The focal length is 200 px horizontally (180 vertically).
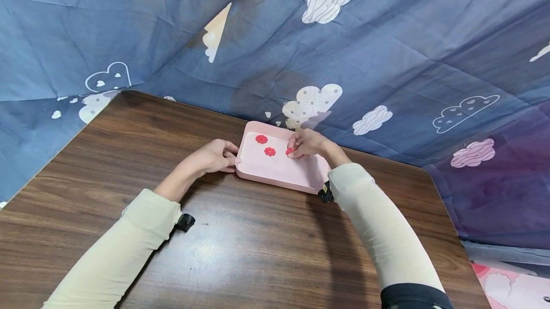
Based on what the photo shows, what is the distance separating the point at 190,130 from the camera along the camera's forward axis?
0.537m

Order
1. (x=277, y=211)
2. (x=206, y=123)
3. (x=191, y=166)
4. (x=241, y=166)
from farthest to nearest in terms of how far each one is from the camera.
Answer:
(x=206, y=123) → (x=241, y=166) → (x=277, y=211) → (x=191, y=166)

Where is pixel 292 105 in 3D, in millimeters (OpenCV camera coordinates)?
(70, -151, 565)

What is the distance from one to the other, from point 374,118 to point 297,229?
0.389m

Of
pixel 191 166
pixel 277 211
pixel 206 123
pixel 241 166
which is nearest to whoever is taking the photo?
pixel 191 166

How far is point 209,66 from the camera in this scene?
47.8cm

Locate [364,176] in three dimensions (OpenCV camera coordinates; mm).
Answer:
(172, 43, 359)

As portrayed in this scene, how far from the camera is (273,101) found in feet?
1.873

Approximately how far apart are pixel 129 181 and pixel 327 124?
1.677ft

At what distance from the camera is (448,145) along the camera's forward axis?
611mm

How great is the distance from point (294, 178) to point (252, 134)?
0.181 m

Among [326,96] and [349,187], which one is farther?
[326,96]

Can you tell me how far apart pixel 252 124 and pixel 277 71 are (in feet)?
0.552

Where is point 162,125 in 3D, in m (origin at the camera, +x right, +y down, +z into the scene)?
(-0.266, -0.082, 0.519)

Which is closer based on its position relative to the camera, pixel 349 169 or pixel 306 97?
pixel 349 169

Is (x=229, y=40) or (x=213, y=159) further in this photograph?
(x=229, y=40)

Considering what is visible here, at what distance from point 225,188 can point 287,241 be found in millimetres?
184

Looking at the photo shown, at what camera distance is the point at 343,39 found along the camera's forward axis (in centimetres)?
41.8

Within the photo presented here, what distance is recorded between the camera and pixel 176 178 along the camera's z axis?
331 mm

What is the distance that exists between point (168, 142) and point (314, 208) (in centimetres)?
39.2

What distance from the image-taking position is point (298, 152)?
1.742 ft

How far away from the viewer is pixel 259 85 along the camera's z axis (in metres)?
0.525

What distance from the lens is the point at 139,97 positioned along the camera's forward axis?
0.557 metres
